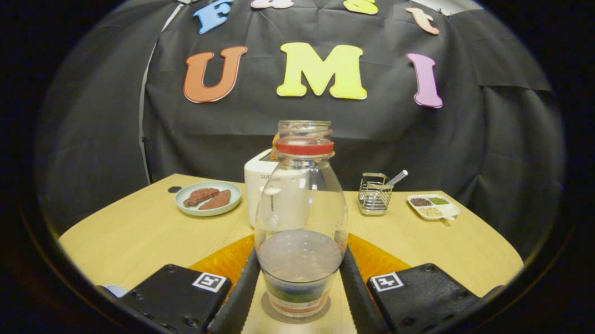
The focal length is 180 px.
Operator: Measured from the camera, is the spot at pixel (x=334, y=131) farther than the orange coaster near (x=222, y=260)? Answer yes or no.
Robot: Yes
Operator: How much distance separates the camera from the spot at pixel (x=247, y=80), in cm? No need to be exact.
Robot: It's 63 cm away.
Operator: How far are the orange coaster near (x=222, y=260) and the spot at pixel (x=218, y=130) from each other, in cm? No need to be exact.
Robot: About 69 cm.
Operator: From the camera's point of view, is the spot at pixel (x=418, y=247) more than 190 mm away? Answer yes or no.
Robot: Yes
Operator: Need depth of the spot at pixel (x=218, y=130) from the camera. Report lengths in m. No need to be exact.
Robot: 0.68 m from the camera.
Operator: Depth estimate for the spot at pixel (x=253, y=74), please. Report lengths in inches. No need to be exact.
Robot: Maybe 24 in.
